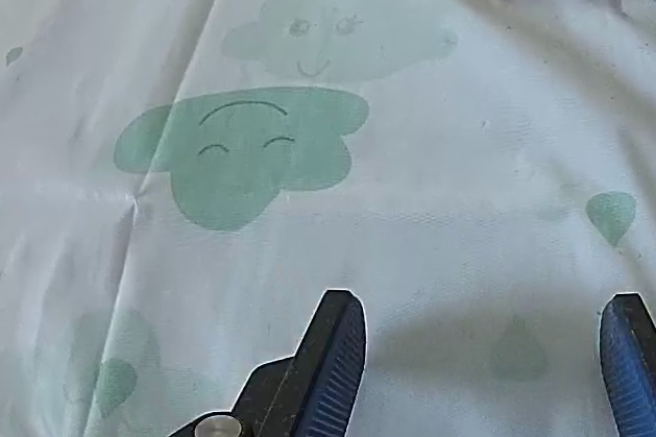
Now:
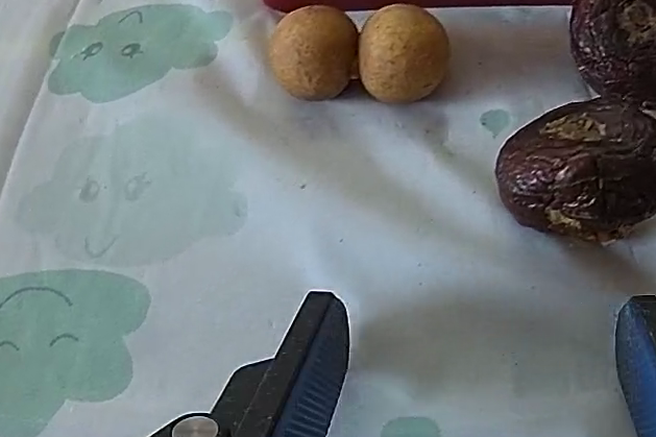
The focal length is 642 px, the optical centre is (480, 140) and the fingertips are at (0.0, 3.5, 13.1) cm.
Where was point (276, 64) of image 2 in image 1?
out of view
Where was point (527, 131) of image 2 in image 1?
out of view
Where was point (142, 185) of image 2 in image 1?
[353, 23]
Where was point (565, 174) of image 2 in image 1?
out of view
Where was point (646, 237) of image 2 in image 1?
out of view
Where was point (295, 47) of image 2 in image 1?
out of view
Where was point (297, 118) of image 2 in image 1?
out of view
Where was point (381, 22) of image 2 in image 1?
out of view
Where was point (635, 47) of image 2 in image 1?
out of view
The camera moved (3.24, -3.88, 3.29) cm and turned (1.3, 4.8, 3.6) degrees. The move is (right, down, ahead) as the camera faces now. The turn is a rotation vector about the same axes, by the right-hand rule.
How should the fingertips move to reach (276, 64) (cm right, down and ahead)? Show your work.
In image 1: out of view, so can't triangulate
Depth by eye: about 15.8 cm
Right of the camera: about -5.2 cm
Down from the camera: about -2.0 cm
From the fingertips = (right, down, depth) - fingertips = (-5.2, -2.0, 15.8) - (0.0, 3.5, 13.1) = (-5.2, -5.5, 2.7) cm
Between the fingers? no
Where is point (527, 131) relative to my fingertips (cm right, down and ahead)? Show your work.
In image 1: out of view, so can't triangulate
Depth by eye: about 13.9 cm
Right of the camera = (x - centre x) * depth / focal length = (527 - 480) * 13.9 / 642 = 1.0 cm
Down from the camera = (y - centre y) * depth / focal length = (131 - 140) * 13.9 / 642 = -0.2 cm
From the fingertips = (right, down, depth) - fingertips = (1.0, -0.2, 13.9) - (0.0, 3.5, 13.1) = (1.0, -3.7, 0.8) cm
Between the fingers? no
